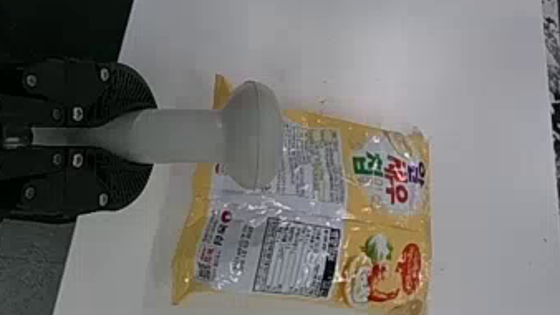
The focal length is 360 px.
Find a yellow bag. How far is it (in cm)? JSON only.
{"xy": [320, 239], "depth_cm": 28.6}
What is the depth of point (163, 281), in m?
0.298
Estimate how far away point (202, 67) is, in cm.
35.1
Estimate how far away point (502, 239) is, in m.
0.447
